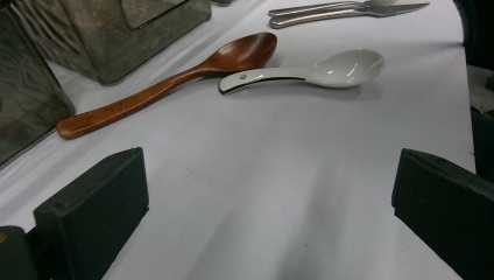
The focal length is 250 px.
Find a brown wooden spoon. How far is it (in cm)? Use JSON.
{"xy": [244, 55], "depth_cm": 21.5}
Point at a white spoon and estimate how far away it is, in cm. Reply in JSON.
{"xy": [352, 67], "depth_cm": 20.9}
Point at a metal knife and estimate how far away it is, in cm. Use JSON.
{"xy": [280, 21], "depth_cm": 27.5}
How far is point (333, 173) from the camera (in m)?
0.159
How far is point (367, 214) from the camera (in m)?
0.143
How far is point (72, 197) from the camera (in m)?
0.061
